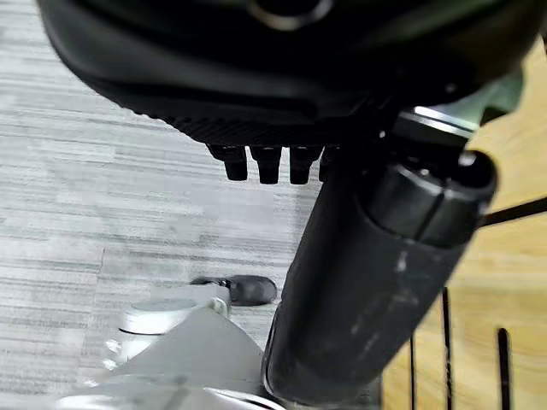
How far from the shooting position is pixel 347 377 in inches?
2.47

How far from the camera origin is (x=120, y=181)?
610 millimetres

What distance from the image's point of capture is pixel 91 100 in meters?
0.645

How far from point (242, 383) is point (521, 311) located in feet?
0.859

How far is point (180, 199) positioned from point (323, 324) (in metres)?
0.624

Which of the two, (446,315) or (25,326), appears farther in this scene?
(25,326)

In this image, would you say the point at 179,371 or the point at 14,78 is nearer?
the point at 179,371

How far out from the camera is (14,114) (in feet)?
2.003

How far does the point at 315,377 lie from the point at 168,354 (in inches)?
4.11

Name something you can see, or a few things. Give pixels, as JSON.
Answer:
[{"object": "grey floor", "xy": [103, 171]}]

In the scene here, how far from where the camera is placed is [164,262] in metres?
0.583

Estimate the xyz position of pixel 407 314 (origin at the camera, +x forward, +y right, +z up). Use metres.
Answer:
(0.053, 0.025, -0.020)

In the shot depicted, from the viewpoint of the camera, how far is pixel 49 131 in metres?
0.613

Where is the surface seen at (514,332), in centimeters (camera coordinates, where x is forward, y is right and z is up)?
(24.0, 21.1, -10.9)

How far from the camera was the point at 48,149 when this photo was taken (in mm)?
604

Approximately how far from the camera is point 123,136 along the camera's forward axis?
2.084ft

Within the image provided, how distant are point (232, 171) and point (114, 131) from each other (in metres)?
0.636
